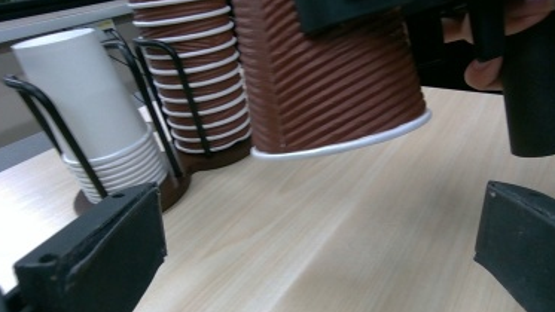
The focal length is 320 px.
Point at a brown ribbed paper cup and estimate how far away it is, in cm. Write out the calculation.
Position in the image: (335, 89)
Edges: (245, 76), (411, 53)
Span in the image = sqrt((411 - 245)^2 + (76 - 53)^2) = 168 px
Physical span ≈ 7.1 cm
Distance = focal length * physical span / span in the image = 320 * 7.1 / 168 = 13.5 cm
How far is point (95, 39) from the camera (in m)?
0.243
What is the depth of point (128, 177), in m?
0.273
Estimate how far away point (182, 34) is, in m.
0.272
